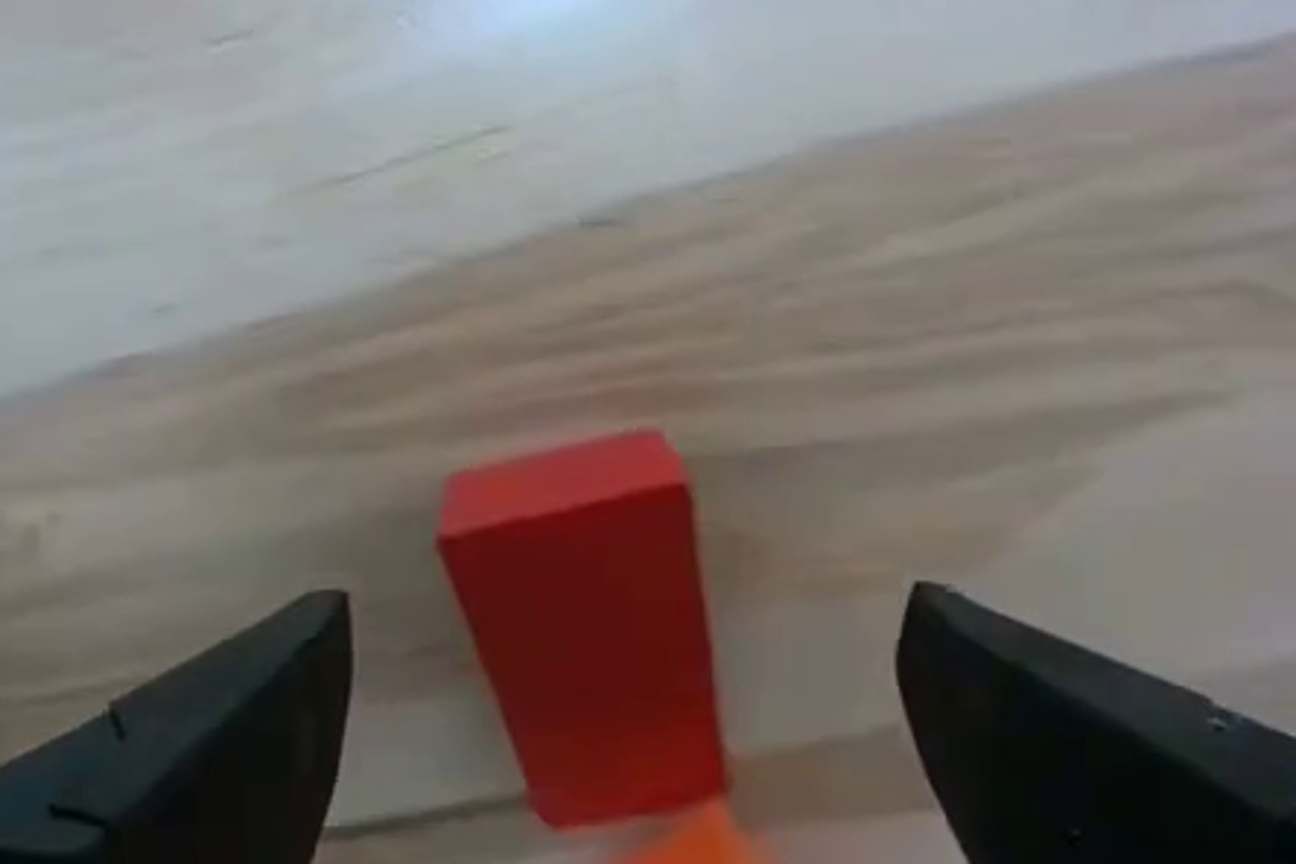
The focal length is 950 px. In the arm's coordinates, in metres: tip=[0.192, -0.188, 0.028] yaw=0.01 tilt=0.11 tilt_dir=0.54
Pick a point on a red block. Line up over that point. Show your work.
Red block: pixel (585, 655)
Where the gripper would land: (601, 587)
Offset right in the image: about -0.001 m
Offset up in the image: about -0.011 m
Image right, in the arm's axes = (cos(yaw), sin(yaw)) = (cos(0.01), sin(0.01)) = (1.000, 0.010)
Image up, in the arm's axes = (-sin(yaw), cos(yaw)) = (-0.010, 1.000)
Move = offset right * image right + offset up * image up = -0.001 * (1.000, 0.010) + (-0.011) * (-0.010, 1.000) = (-0.001, -0.011) m
Target = tip + move = (0.192, -0.188) + (-0.001, -0.011) = (0.191, -0.199) m
Length of the move = sqrt((-0.001)^2 + (-0.011)^2) = 0.011 m
Lined up to begin with (within 0.02 m)? 0.011 < 0.02, so yes
